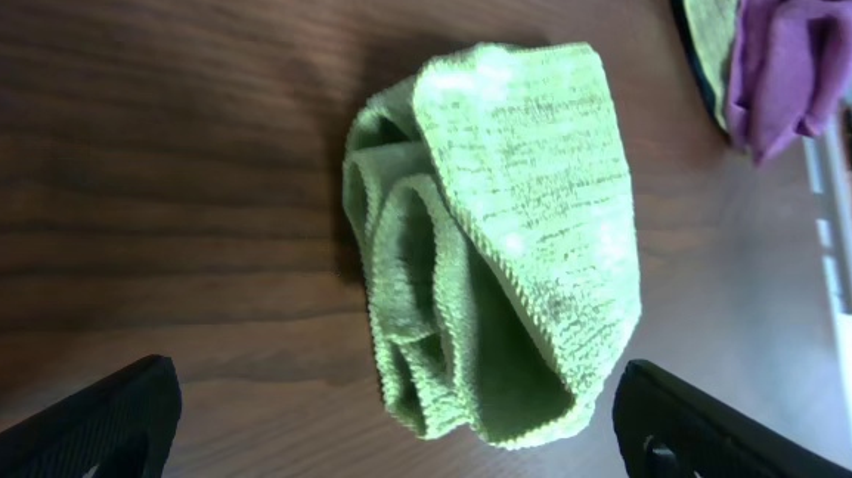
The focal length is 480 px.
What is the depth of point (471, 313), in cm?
14.4
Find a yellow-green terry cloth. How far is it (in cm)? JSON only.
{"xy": [488, 180], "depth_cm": 15.7}
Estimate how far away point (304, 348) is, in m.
0.148
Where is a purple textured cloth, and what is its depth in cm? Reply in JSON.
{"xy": [796, 44], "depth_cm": 36.9}
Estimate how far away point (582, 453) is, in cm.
24.2
